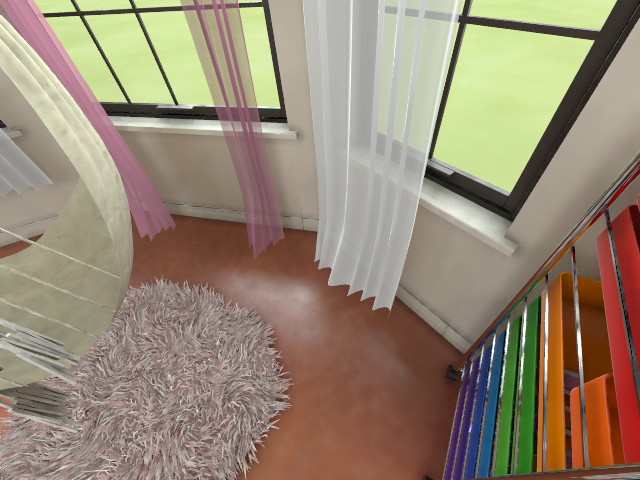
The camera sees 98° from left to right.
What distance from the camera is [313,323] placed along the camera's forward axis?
1158 mm

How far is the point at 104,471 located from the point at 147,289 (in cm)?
67.5

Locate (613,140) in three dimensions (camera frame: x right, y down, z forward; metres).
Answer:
(0.464, -0.157, 0.440)

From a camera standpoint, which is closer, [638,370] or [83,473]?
[638,370]

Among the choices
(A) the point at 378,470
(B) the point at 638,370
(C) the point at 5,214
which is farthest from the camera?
(C) the point at 5,214

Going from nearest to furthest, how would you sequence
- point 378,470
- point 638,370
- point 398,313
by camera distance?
point 638,370 < point 378,470 < point 398,313

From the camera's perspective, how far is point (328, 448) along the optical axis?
87.5 cm

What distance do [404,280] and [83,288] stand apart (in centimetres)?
117.6

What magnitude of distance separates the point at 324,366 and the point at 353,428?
215mm

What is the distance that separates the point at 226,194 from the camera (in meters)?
1.474

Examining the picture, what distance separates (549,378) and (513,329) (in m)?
0.220

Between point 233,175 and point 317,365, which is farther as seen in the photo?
point 233,175

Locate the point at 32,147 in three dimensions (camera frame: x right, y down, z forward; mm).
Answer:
(-1428, -459, 1383)

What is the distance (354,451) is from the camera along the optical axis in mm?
866

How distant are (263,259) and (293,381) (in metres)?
0.603

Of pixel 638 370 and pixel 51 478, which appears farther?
pixel 51 478

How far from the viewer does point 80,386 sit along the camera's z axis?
3.358 feet

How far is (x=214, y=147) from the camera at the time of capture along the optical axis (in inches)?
49.73

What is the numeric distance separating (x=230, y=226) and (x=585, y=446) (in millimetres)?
1545

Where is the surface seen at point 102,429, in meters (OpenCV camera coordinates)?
(-0.728, 0.634, 0.932)

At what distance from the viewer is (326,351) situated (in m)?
1.077

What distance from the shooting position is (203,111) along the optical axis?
1.220 meters

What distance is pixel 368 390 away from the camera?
977mm
